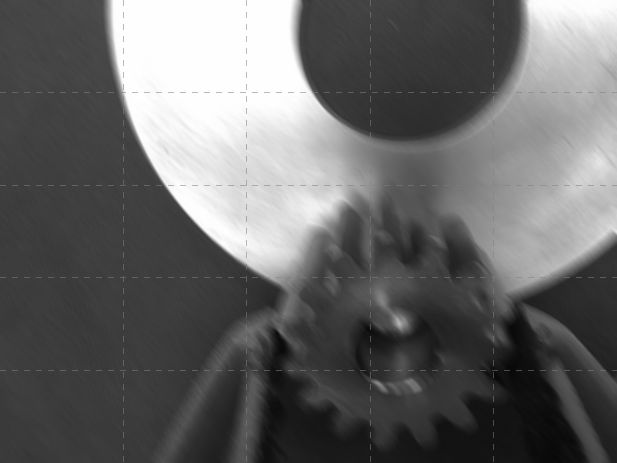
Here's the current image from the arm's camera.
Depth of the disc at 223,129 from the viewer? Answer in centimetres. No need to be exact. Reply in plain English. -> 12 cm, roughly.
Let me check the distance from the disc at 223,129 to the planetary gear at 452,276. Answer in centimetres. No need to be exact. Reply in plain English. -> Somewhere around 6 cm.
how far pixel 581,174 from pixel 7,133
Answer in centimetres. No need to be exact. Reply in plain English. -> Approximately 14 cm.
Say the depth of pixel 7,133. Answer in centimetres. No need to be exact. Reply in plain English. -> Looks like 13 cm.
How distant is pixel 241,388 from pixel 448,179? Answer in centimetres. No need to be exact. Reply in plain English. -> Roughly 7 cm in a straight line.
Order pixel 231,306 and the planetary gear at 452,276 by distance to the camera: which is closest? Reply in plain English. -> Going with the planetary gear at 452,276.
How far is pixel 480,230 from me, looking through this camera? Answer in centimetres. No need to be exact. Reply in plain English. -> Estimated at 12 cm.
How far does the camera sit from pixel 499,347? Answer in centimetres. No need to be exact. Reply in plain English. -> 9 cm.
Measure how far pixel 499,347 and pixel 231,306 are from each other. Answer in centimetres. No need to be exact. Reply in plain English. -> Approximately 8 cm.
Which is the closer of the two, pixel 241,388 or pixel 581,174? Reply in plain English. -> The closer one is pixel 241,388.
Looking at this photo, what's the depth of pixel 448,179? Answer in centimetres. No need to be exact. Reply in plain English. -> Around 12 cm.
